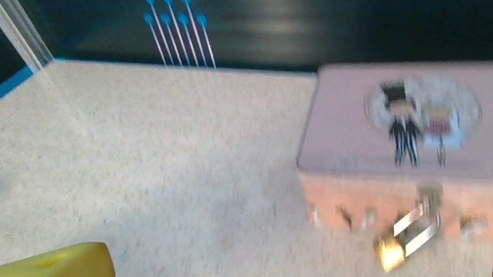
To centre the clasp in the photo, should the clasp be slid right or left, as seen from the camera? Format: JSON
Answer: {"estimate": "left"}
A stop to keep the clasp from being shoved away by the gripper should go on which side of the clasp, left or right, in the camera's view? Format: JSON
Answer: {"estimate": "right"}
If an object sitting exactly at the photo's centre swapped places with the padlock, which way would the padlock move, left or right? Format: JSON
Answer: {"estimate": "left"}
